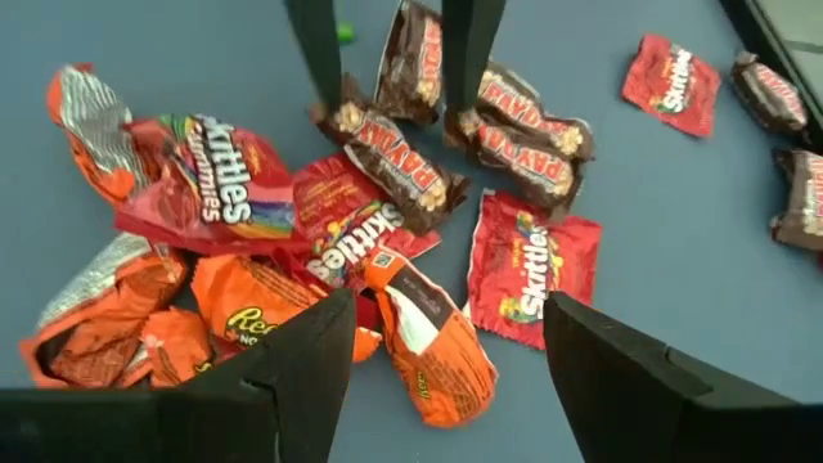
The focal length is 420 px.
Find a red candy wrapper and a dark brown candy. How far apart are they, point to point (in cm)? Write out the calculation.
Red candy wrapper: pixel (533, 256), depth ≈ 22.3 cm
Dark brown candy: pixel (767, 91), depth ≈ 32.6 cm
Offset across the image ≈ 25.0 cm
Depth offset = 32.6 - 22.3 = 10.3 cm
Total distance = sqrt(offset across the image^2 + depth offset^2) = sqrt(25.0^2 + 10.3^2) = 27.0 cm
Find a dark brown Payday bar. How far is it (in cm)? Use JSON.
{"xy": [425, 188], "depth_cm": 20.6}
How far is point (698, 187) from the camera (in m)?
0.29
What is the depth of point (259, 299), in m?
0.16
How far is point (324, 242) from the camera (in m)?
0.20
